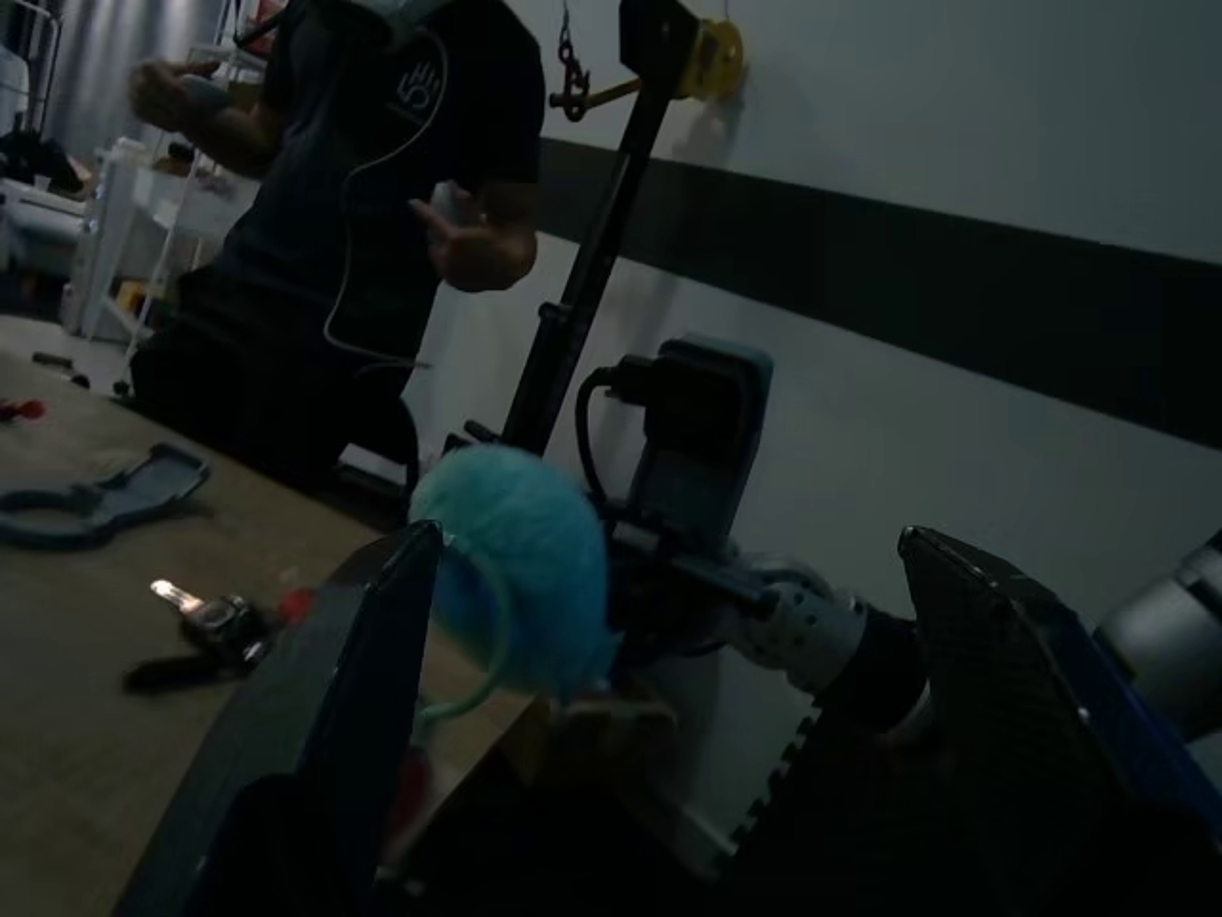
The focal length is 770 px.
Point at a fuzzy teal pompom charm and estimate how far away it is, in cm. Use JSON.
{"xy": [520, 593], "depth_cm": 17.2}
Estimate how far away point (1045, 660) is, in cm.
7.5
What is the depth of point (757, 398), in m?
0.302
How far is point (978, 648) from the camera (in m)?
0.087
